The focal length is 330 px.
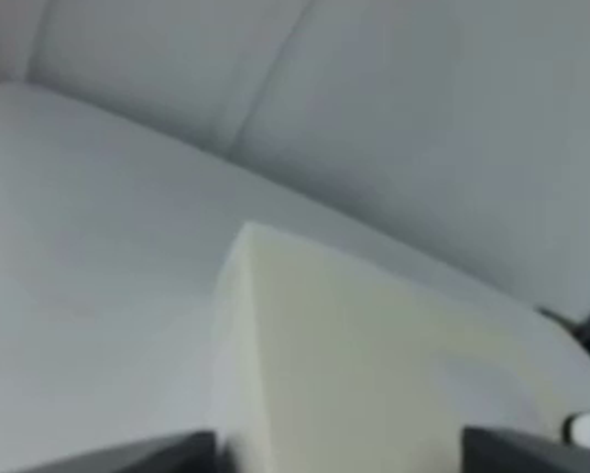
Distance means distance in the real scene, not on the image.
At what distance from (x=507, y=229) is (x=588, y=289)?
704 millimetres

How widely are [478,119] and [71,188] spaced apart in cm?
57.1

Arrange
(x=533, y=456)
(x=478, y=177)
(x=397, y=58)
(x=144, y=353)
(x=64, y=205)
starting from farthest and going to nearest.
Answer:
(x=478, y=177) > (x=397, y=58) > (x=64, y=205) > (x=144, y=353) > (x=533, y=456)

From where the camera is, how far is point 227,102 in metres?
0.429

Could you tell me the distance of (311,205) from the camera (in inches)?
17.95

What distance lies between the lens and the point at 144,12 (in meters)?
0.348

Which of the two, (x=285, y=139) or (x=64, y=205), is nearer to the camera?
(x=64, y=205)

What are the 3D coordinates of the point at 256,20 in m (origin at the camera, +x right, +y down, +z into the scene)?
(-0.053, -0.267, 0.381)

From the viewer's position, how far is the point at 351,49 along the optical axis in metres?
0.419

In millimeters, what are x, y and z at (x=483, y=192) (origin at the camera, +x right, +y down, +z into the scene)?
(365, -93, 586)

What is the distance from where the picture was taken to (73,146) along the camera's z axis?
285 millimetres

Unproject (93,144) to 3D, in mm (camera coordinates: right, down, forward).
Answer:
(-198, -92, 305)

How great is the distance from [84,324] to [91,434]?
59 mm

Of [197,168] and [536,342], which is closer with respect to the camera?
[197,168]

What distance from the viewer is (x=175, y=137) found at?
43.8 centimetres

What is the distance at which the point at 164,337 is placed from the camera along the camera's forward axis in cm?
17.1

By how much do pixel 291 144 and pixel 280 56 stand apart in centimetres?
12.1

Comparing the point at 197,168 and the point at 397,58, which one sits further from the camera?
the point at 397,58

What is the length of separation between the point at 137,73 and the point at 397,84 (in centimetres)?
34.9

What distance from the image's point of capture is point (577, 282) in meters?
0.888

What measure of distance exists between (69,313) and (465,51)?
0.568m

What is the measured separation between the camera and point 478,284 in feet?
1.840

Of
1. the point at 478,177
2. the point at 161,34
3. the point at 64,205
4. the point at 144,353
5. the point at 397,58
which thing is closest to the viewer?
the point at 144,353
